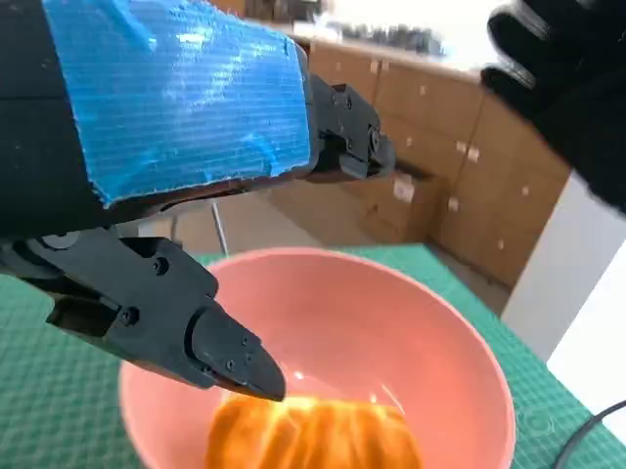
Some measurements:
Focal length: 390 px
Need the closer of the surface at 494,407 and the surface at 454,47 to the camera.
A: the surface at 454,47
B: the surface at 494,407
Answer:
B
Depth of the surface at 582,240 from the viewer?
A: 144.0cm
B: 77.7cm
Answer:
B
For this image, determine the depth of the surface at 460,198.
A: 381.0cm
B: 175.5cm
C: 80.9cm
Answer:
B
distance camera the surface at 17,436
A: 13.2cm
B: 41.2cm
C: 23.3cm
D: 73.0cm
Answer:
C
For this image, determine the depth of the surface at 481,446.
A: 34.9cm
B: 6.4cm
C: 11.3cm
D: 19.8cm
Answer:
D
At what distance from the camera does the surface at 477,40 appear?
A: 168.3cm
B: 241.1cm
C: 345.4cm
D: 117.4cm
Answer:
A
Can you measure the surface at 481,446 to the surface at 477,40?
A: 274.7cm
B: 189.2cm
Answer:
B
